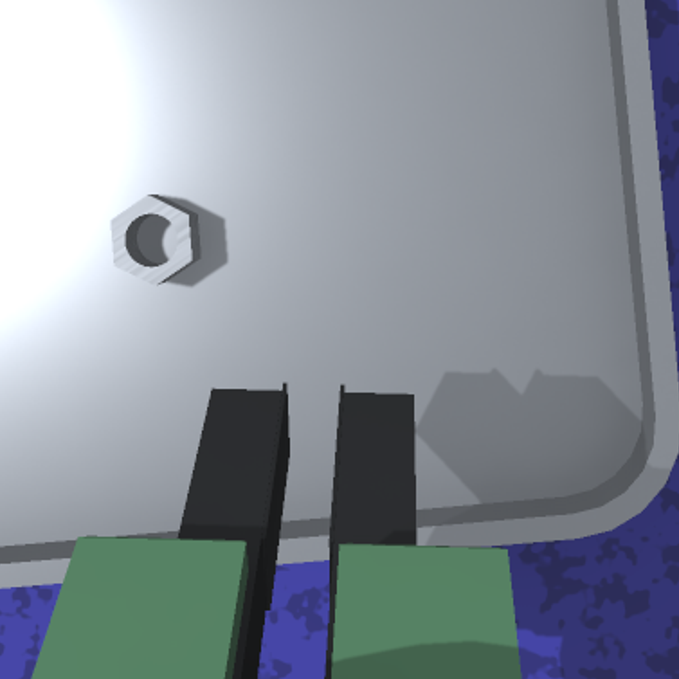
In a straight line, how far is the tray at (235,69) from the fingertips?
[A] 6 inches
[B] 3 inches
[C] 19 inches
[D] 11 inches
Answer: [B]
is pixel (577,17) left of the jaws
[A] No
[B] Yes
Answer: [A]
Can you tell me the distance from the gripper's fingers to pixel (287,65)?
[A] 5 inches
[B] 3 inches
Answer: [B]
Operator question: is the nut to the gripper's left in this view?
[A] Yes
[B] No
Answer: [A]
Compute the distance along the gripper's forward axis from the finger tips to the nut.
[A] 2 inches
[B] 1 inch
Answer: [A]
How far into the scene is pixel (577,17), counting from the camera?
[A] 4 inches
[B] 8 inches
Answer: [B]
